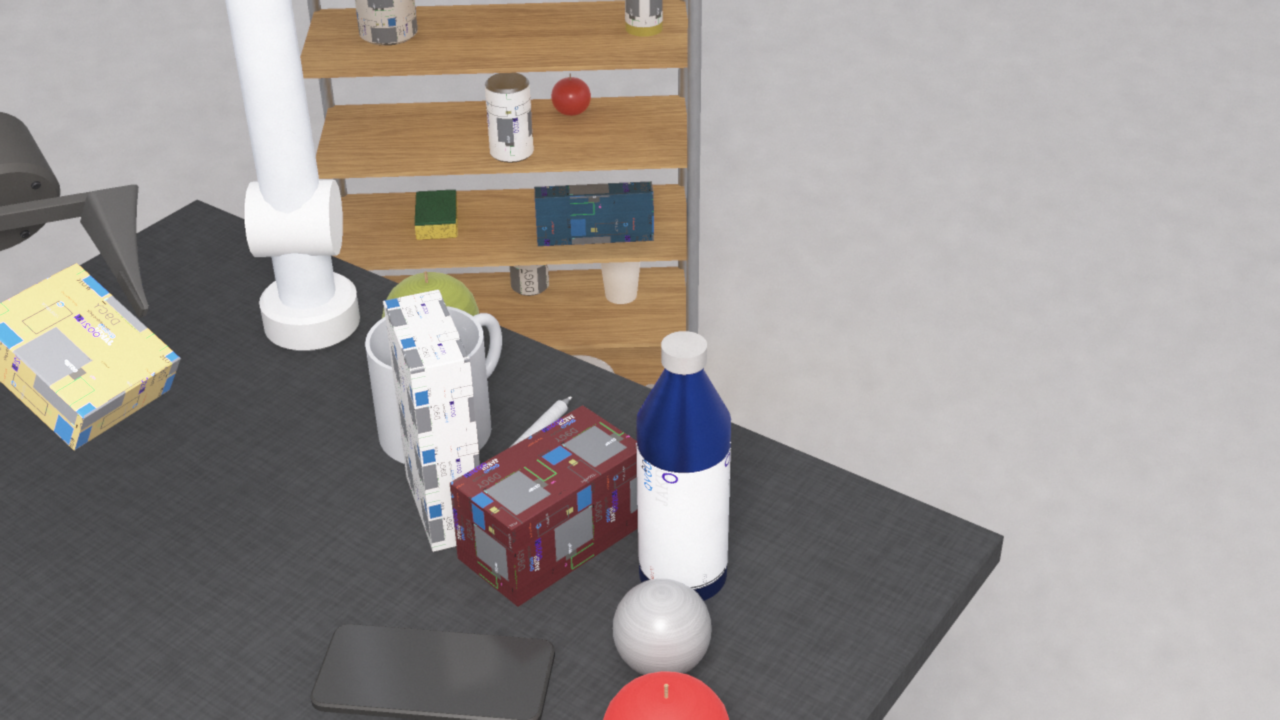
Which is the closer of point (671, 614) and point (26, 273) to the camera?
point (671, 614)

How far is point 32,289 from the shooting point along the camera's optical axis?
0.779 meters

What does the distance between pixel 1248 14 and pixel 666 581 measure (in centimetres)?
343.0

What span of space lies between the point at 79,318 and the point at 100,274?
741 millimetres

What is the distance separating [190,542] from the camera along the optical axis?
3.885 ft

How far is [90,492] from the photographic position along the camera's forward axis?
1.232 metres

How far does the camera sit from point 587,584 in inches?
45.01

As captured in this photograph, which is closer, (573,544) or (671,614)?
(671,614)

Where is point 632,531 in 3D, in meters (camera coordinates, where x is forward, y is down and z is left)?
(1.186, 0.129, 0.006)

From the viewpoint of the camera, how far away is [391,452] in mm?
1258

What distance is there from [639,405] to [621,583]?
0.687ft

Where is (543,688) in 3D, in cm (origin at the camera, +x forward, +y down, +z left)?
(105.3, 22.0, 6.5)

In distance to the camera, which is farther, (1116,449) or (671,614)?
(1116,449)

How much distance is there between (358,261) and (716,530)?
4.869 ft

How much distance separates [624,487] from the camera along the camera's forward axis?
45.40 inches

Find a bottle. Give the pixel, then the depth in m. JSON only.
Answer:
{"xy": [684, 472], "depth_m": 1.052}

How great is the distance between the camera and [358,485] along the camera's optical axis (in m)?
1.234

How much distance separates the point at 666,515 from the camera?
107.8 cm
